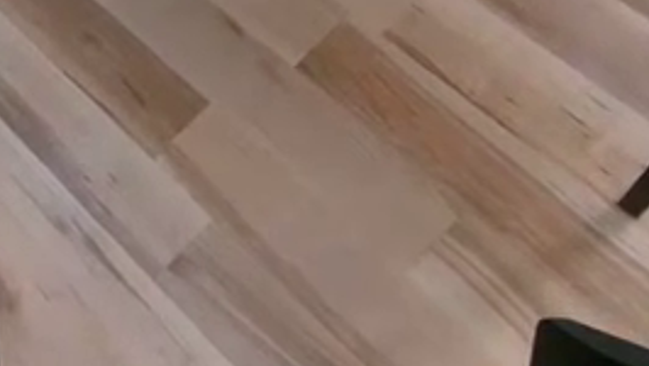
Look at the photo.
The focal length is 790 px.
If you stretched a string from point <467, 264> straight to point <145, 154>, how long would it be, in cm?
About 17.7 centimeters apart.
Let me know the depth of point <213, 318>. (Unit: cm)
The camera is 39.0 centimeters from point <213, 318>.
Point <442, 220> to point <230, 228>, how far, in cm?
It comes to 10.5 centimeters.
